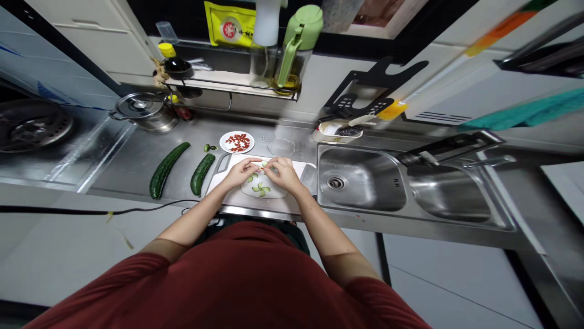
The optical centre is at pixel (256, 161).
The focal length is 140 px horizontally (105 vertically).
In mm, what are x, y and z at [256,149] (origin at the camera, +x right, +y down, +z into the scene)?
(-1, -67, 628)

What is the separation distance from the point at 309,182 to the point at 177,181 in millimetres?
504

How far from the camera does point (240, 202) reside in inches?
20.17

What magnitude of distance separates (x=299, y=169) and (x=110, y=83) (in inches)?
32.73

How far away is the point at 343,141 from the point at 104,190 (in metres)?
0.955

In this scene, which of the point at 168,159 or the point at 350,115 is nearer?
the point at 350,115

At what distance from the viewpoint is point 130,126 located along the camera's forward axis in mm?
653

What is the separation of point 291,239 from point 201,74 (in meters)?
0.717

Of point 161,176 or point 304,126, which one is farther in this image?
point 304,126

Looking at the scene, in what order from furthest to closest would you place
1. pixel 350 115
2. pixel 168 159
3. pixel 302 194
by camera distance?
1. pixel 168 159
2. pixel 350 115
3. pixel 302 194

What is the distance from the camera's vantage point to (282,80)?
13.11 inches

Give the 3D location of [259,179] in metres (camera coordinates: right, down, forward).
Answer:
(0.010, 0.090, 0.544)

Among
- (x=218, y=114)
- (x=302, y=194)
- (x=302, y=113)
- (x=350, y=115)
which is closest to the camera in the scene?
(x=302, y=194)

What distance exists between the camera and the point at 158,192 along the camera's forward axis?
51.0 centimetres

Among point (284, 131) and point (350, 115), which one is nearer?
point (350, 115)

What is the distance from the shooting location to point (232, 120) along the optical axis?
0.691 metres

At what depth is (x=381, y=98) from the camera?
1.541 ft

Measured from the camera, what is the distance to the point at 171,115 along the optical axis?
614mm

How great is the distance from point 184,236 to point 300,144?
1.899 feet

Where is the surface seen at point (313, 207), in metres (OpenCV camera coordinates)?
(0.137, 0.147, 0.350)

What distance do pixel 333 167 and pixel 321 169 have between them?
8.1 centimetres

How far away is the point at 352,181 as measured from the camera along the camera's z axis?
30.76 inches

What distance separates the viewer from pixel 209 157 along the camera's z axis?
1.851 ft
